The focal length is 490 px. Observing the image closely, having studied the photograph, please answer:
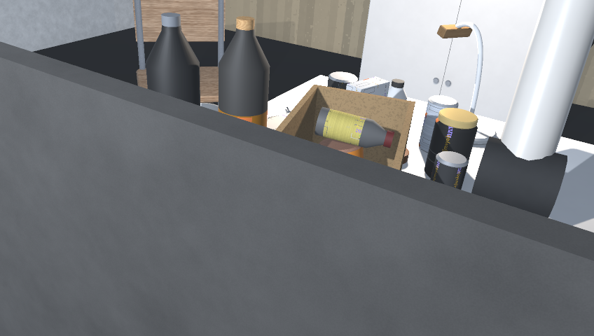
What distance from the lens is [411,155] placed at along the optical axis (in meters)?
1.119

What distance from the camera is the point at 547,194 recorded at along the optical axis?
731mm

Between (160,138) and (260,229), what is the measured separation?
73 mm

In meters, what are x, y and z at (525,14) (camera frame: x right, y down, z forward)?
(1.003, -0.674, 2.165)

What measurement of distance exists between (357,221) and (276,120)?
0.956 metres

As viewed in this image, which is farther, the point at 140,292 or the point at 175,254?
the point at 140,292

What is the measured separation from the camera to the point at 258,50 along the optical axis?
82.2 cm

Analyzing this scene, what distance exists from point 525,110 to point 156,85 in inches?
22.89

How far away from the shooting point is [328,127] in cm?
86.9

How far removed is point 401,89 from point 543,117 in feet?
1.579

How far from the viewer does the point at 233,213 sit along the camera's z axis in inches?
10.13

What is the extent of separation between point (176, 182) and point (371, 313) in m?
0.124

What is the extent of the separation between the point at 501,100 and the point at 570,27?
174.8cm

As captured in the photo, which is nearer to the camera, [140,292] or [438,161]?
[140,292]

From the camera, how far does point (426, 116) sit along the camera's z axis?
1.108 m

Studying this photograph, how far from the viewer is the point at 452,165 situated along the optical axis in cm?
80.0

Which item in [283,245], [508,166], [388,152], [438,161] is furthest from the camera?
[388,152]

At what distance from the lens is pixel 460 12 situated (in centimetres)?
228.4

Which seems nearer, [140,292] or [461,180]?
[140,292]

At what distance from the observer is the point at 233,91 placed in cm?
82.7

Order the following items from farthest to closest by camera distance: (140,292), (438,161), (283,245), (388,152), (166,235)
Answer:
(388,152) > (438,161) > (140,292) > (166,235) > (283,245)

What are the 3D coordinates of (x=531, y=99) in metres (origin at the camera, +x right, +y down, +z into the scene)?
(0.352, -0.104, 0.742)

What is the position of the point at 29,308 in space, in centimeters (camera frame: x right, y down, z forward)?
(-24.0, 12.6, 44.2)
